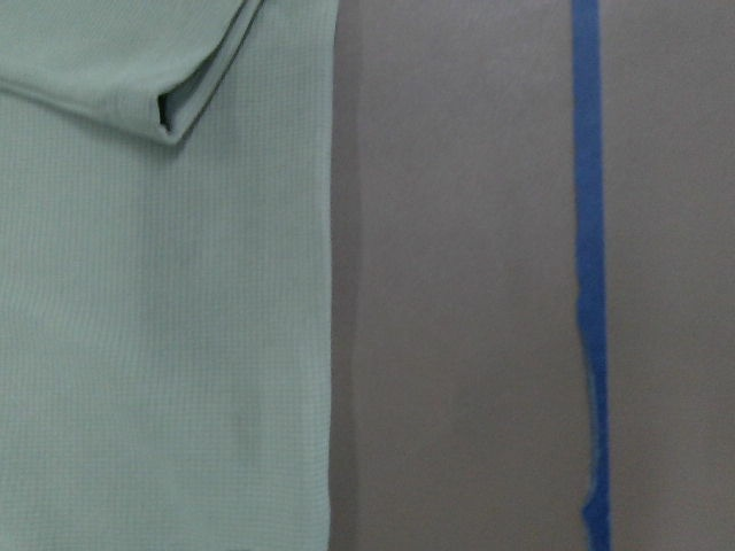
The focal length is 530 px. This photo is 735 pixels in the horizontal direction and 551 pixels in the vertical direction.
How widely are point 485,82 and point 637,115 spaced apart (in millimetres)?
56

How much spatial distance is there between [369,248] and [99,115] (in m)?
0.115

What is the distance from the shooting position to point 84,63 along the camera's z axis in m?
0.206

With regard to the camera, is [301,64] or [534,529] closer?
[534,529]

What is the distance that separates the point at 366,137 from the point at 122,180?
0.094m

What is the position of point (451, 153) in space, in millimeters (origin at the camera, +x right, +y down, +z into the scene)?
(30, -44, 193)

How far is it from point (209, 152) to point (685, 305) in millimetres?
178

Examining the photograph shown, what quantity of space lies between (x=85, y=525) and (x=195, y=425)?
0.054 meters

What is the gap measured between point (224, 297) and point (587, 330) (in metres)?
0.129

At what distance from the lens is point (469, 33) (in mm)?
197

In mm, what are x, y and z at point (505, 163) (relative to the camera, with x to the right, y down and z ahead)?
(49, -40, 191)

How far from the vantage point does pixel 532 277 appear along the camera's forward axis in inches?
7.34

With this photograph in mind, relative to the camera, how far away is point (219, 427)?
18.7cm

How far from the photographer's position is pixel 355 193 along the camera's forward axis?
0.637 feet

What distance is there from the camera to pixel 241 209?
196 millimetres

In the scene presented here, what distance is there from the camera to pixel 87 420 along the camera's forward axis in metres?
0.192

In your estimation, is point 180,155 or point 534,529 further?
point 180,155

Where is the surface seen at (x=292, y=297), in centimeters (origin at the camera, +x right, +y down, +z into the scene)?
(-2.8, 0.9, 19.2)

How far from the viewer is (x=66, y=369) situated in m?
0.195

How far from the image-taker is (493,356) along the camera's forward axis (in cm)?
18.5
